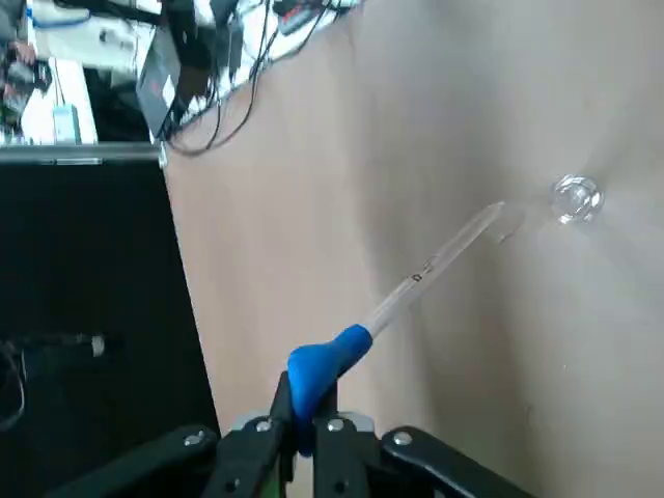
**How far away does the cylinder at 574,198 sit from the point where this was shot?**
50.5 centimeters.

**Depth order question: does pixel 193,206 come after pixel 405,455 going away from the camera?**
Yes.

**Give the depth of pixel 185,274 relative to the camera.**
132.7 centimeters.

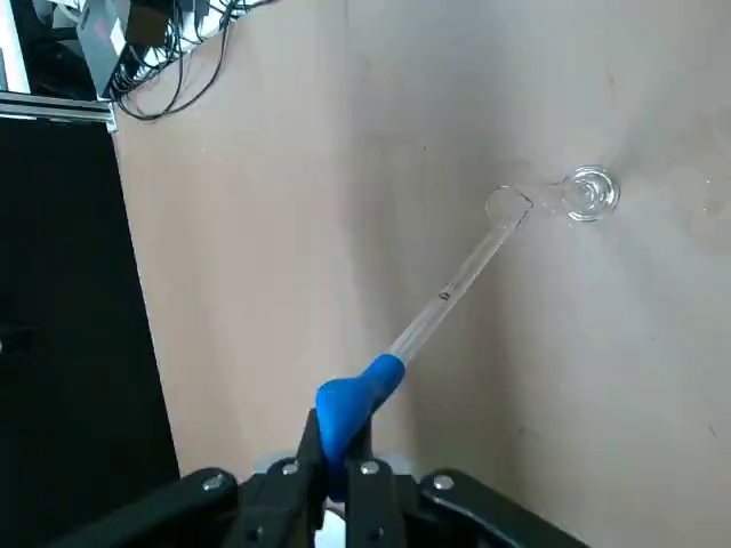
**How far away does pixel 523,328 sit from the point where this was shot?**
55.7 centimeters.

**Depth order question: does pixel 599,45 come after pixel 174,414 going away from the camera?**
No.

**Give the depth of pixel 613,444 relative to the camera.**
51.3 centimeters.

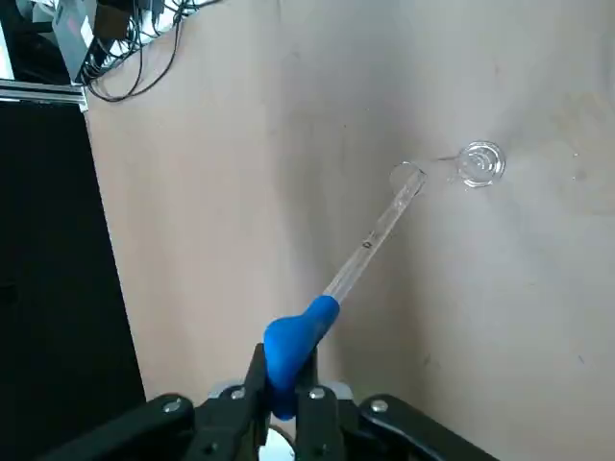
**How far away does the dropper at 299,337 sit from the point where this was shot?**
14.2 centimeters.

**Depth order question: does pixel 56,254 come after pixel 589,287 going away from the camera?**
Yes.

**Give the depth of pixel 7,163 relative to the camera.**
102.3 centimeters.

